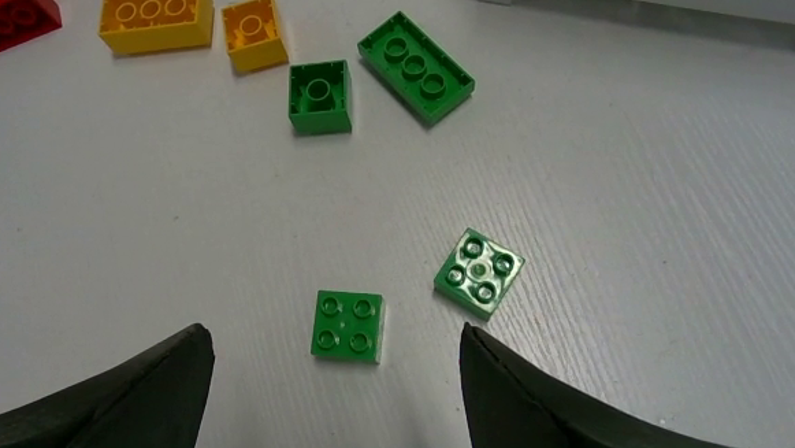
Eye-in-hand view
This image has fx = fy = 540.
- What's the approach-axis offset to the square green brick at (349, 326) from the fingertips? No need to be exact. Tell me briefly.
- The approach-axis offset between the TCP and the square green brick at (349, 326) is 6cm.
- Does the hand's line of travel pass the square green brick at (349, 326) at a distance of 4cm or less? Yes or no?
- no
